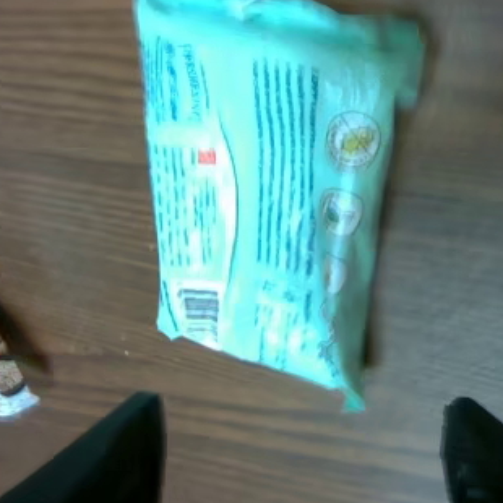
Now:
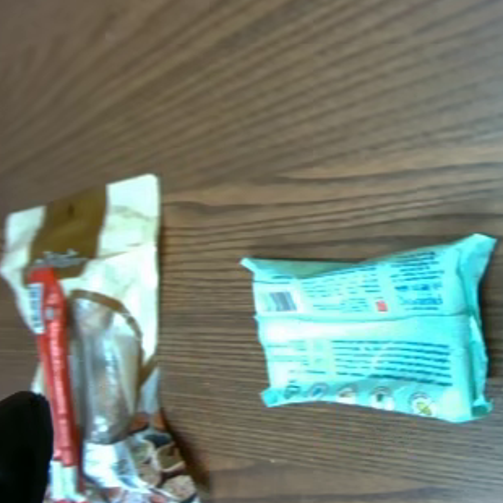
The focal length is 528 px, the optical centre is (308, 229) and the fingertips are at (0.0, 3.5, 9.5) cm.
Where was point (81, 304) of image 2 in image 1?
out of view
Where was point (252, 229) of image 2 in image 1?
[83, 24]
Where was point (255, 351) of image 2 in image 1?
[98, 217]
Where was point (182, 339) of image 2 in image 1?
out of view
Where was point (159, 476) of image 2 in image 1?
out of view
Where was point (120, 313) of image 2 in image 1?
out of view
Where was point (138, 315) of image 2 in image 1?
out of view
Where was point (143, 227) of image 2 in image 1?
out of view
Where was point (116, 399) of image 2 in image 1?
out of view
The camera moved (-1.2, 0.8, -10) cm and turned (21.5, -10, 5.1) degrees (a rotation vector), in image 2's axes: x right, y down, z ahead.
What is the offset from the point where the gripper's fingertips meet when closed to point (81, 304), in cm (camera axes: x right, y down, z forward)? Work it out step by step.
Match in image 1: out of view, so can't triangulate
Depth ≈ 31.7 cm
Right of the camera = (x − centre x) × depth ÷ focal length = (81 − 308) × 31.7 ÷ 528 = -13.6 cm
Down from the camera = (y − centre y) × depth ÷ focal length = (304 − 229) × 31.7 ÷ 528 = 4.5 cm
From the fingertips = (right, down, depth) − fingertips = (-13.6, 4.5, 31.7) − (0.0, 3.5, 9.5) = (-13.6, 1.0, 22.2) cm
Between the fingers? no
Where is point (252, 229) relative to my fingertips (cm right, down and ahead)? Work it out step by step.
Match in image 1: (83, 24)
Lens distortion: small
Corrected for the turn = (83, 24) rotated by (-21.5, 10, -5.1) degrees = (189, 251)
Parallax in x = 189 − 252 = -63 px
Pixels from centre = 189 − 308 = -119 px
Depth = (focal length × move right − pixels from centre × move ahead) ÷ parallax = (528 × (-1.2) − (-119) × (-10)) ÷ (-63) = (-633.6 − 1190) ÷ (-63) = -1823.6 ÷ (-63) = 28.9 cm
Right of the camera = (x − centre x) × depth ÷ focal length = (252 − 308) × 28.9 ÷ 528 = -3.1 cm
Down from the camera = (y − centre y) × depth ÷ focal length = (229 − 229) × 28.9 ÷ 528 = 0.0 cm
From the fingertips = (right, down, depth) − fingertips = (-3.1, 0.0, 28.9) − (0.0, 3.5, 9.5) = (-3.1, -3.5, 19.4) cm
Between the fingers? no
